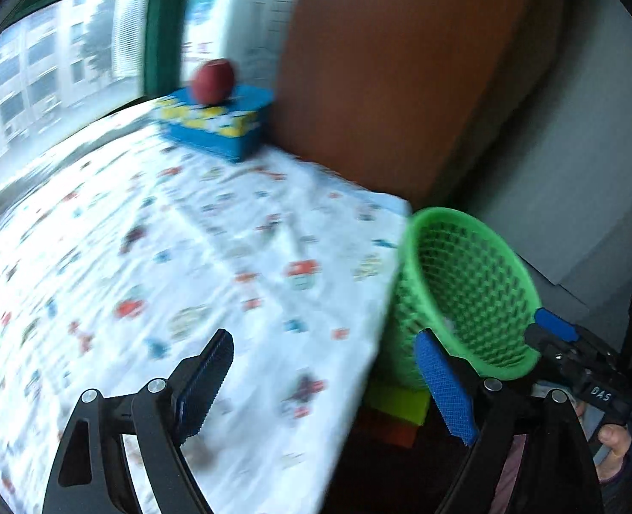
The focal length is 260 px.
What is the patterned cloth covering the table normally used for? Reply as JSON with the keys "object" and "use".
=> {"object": "patterned cloth", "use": "covering and protecting a table"}
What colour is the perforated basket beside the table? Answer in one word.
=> Green
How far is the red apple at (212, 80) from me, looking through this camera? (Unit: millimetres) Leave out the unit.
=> 330
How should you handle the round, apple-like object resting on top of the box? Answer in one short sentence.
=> Grip it gently around its sides so it isn't bruised and doesn't roll off the box.
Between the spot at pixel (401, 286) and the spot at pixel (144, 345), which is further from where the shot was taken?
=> spot at pixel (401, 286)
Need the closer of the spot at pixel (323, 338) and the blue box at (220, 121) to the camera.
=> spot at pixel (323, 338)
